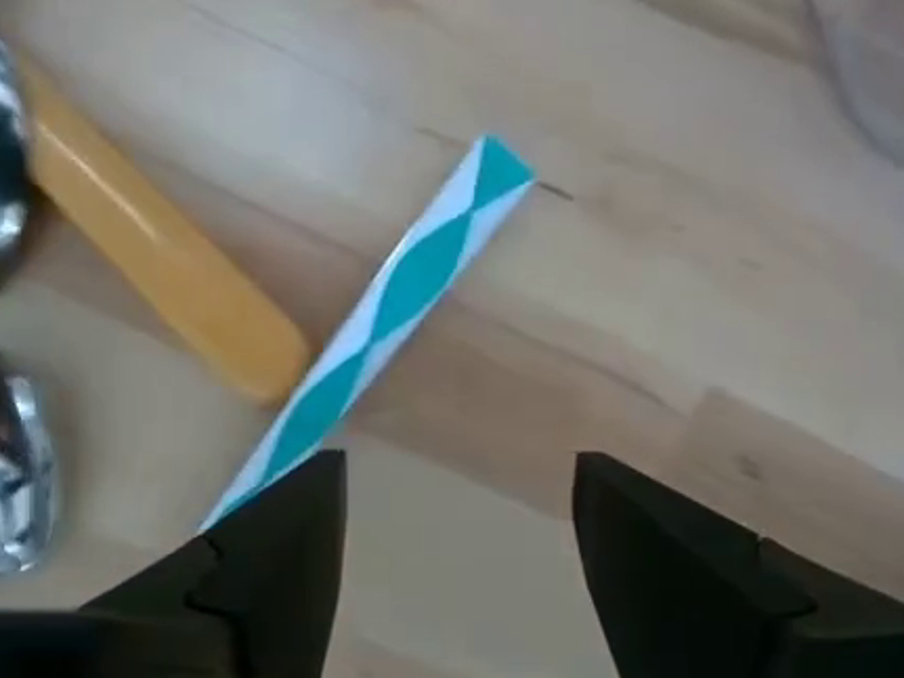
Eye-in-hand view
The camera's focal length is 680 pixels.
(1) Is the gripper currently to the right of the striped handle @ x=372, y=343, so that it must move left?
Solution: yep
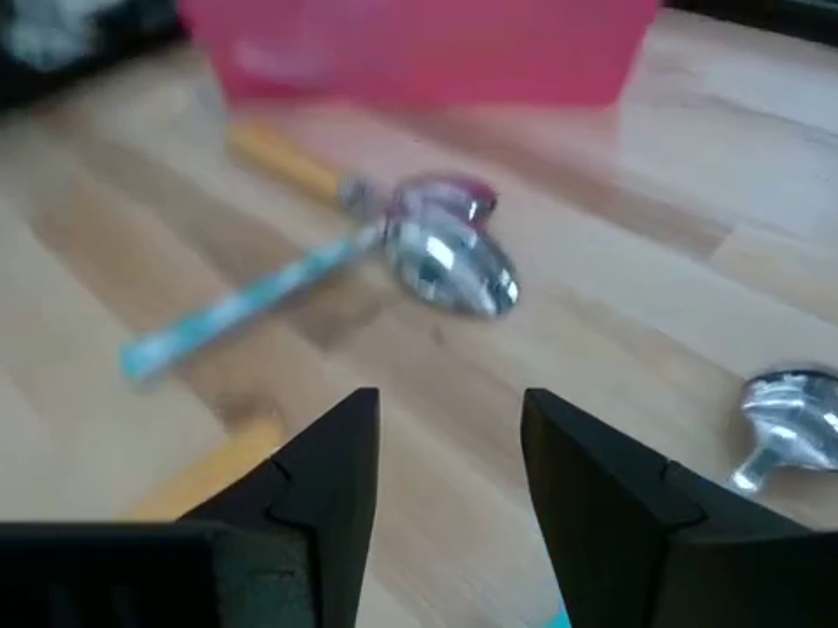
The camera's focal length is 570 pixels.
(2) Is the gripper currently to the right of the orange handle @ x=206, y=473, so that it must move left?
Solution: yep
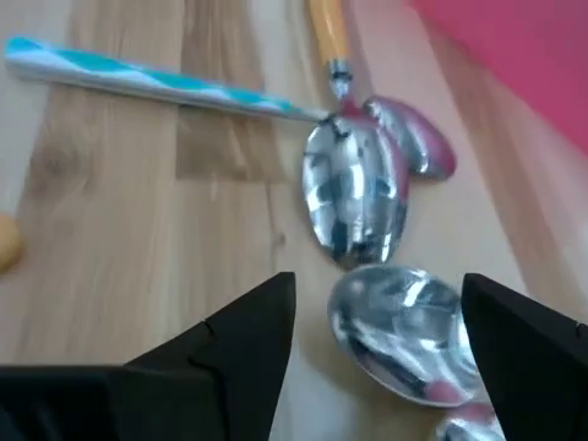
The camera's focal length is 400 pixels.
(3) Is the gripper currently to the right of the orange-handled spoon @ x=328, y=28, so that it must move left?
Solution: yep
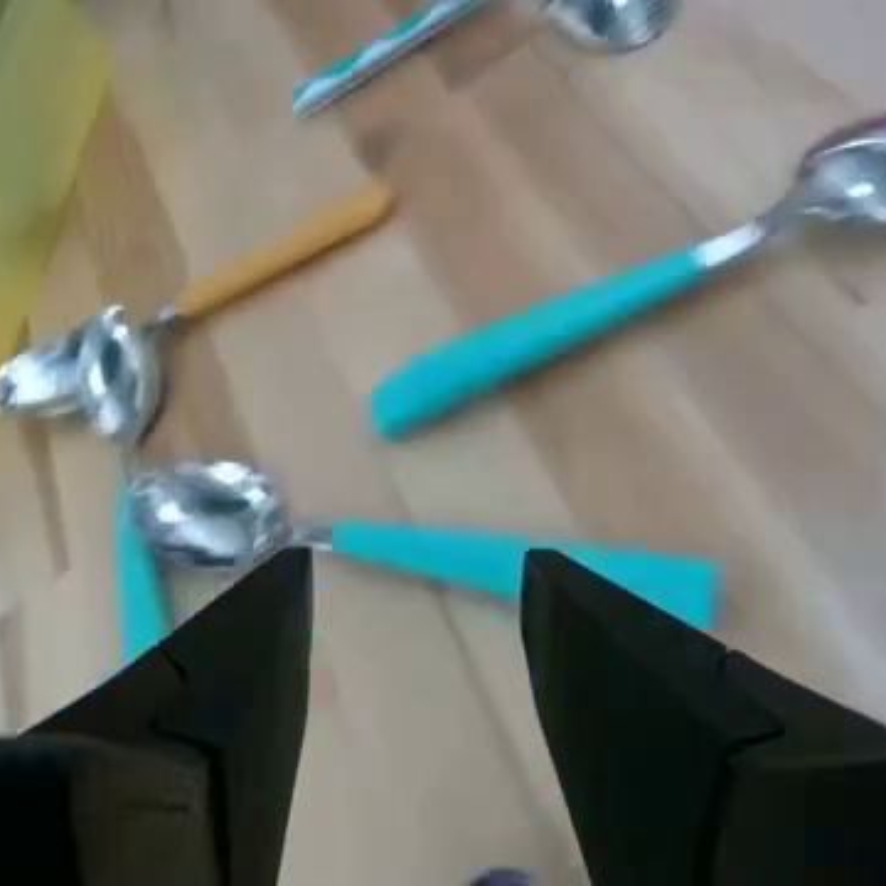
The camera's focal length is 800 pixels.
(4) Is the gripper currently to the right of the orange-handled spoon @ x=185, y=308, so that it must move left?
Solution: yep
